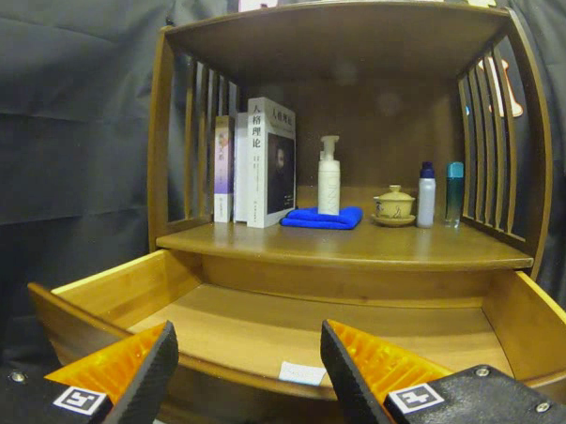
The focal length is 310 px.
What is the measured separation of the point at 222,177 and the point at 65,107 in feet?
2.23

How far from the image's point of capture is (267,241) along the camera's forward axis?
45.4cm

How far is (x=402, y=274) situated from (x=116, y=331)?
383mm

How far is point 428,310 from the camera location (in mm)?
420

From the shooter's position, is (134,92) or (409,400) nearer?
(409,400)

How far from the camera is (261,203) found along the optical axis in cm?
55.6

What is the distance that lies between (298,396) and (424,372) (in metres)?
0.09

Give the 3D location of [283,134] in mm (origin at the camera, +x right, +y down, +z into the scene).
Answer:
(2, -181, 611)

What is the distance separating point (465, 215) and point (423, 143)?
0.672ft

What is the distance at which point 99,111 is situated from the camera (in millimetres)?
886

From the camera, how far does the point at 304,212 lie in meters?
0.59

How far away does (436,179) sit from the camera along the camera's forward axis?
2.066ft

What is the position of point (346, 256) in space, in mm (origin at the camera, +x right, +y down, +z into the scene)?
(80, 64, 374)

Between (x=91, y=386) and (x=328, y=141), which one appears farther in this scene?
(x=328, y=141)

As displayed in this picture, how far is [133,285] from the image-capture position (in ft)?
1.19

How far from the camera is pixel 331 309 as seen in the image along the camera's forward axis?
447 millimetres

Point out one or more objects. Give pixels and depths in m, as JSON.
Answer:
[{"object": "countertop", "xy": [351, 245], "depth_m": 0.434}, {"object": "wooden top shelf", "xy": [342, 29], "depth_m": 0.390}, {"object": "folded blue cloth", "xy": [323, 219], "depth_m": 0.562}, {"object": "white pump bottle", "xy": [328, 176], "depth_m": 0.597}, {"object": "lidded tea bowl", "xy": [394, 205], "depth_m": 0.549}]
